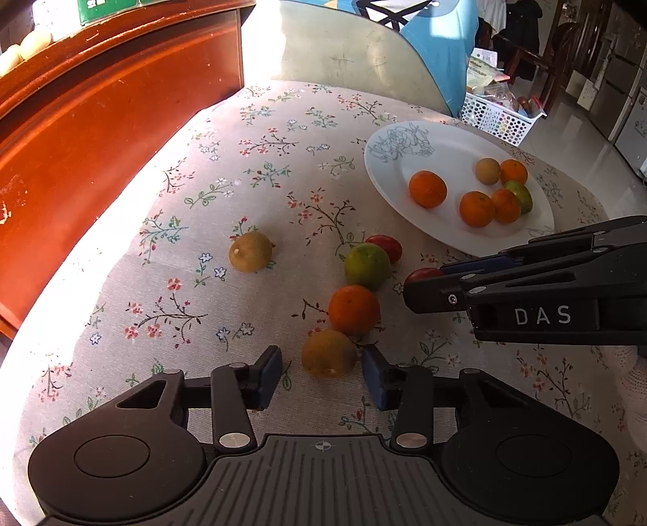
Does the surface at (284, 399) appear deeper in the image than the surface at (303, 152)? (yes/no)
No.
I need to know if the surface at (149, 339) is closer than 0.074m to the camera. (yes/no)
No.
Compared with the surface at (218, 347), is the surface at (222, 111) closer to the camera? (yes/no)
No.
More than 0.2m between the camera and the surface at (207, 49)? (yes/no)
Yes.
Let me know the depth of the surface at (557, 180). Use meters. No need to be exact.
0.30m.
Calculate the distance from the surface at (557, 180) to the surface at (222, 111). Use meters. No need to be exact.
Roughly 0.45m in a straight line.
